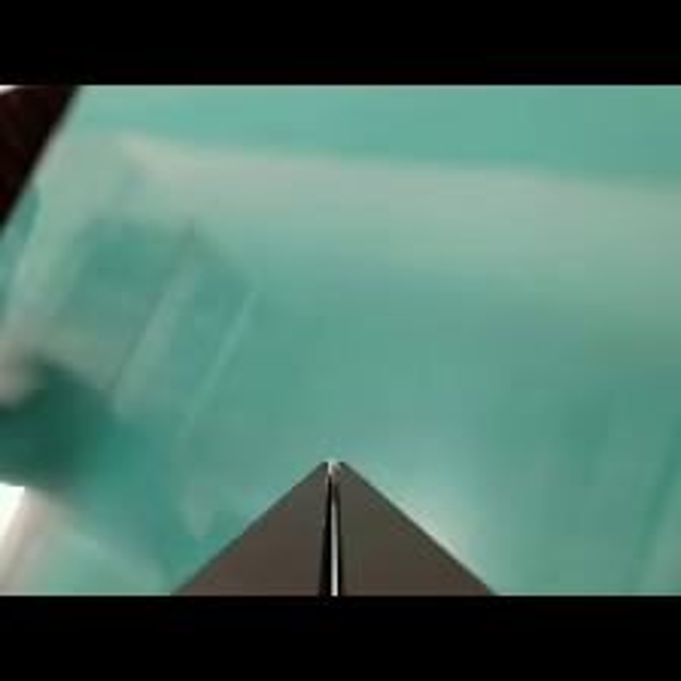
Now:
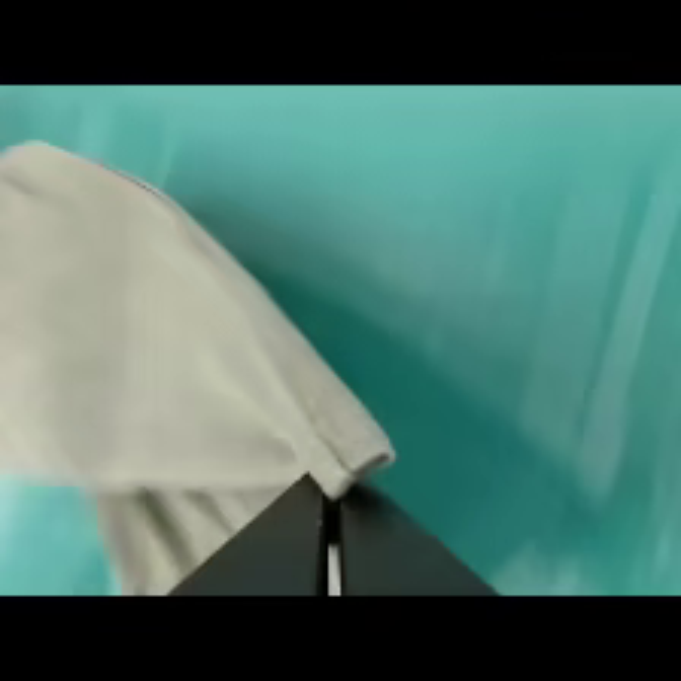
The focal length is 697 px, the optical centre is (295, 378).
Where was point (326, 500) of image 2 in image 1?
on the gripper
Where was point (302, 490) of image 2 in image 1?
on the gripper
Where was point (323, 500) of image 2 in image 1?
on the gripper
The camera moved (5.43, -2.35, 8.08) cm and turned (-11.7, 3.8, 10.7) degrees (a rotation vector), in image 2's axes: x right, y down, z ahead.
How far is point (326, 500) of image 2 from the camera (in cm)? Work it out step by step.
In image 1: it moves with the camera, so can't triangulate
Depth by eye ≈ 14.6 cm
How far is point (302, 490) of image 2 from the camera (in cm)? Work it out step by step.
In image 1: it moves with the camera, so can't triangulate
Depth by eye ≈ 14.8 cm
